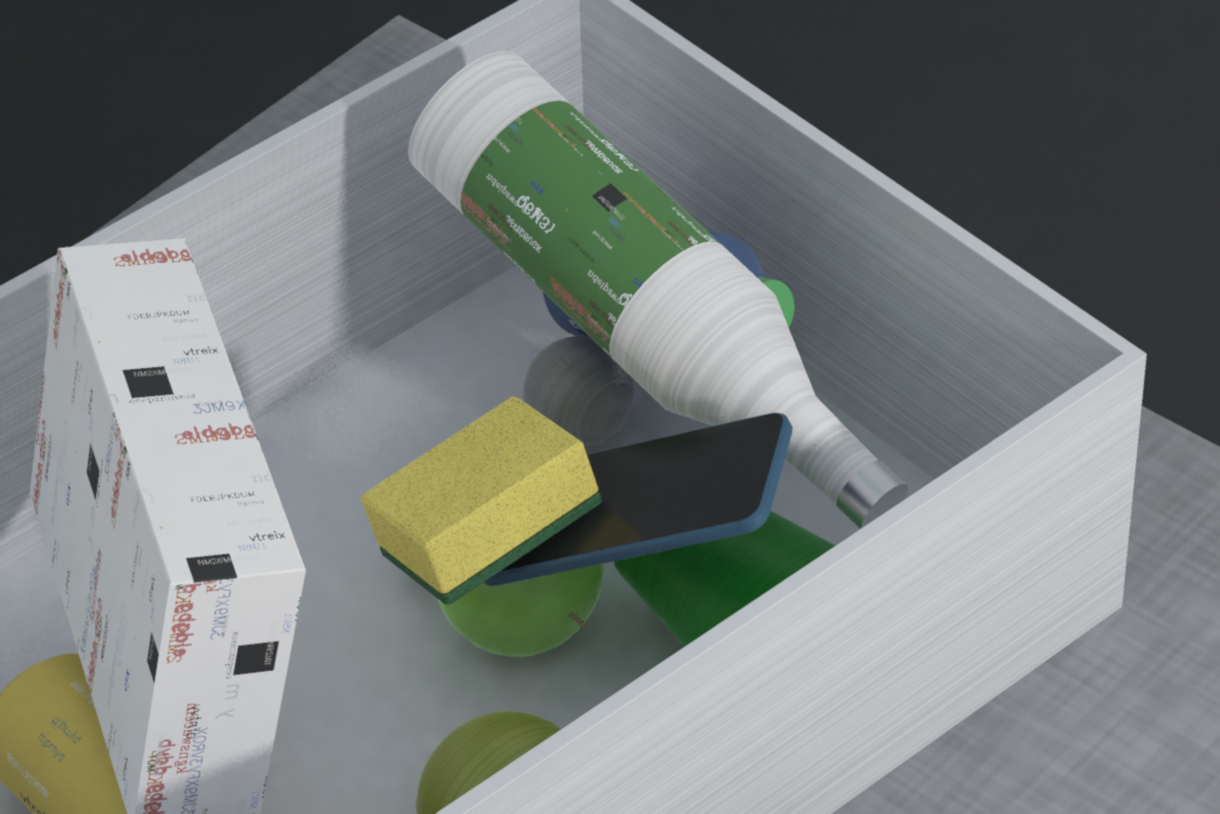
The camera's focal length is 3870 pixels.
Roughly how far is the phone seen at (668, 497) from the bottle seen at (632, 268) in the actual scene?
0.12 meters
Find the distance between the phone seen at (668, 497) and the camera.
1.77 meters
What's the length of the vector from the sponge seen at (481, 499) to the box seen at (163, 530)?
0.19 meters
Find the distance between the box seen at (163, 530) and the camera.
1.63 meters
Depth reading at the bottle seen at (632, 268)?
1.83 meters
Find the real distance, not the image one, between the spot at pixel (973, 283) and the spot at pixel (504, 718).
0.32 meters
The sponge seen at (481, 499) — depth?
1.76 meters
